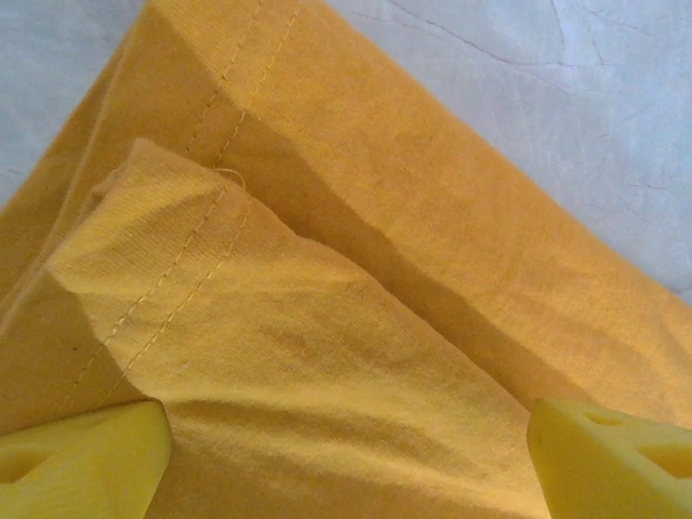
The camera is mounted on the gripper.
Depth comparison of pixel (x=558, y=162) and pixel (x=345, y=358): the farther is pixel (x=558, y=162).
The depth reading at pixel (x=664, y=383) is 151 millimeters.
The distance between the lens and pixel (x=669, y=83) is 146 millimeters.
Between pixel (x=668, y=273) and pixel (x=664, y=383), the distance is 40 millimeters.
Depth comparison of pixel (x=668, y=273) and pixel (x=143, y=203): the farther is pixel (x=668, y=273).
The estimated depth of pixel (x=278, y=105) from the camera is 99 millimeters.
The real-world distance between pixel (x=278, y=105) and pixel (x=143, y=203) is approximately 38 millimeters.
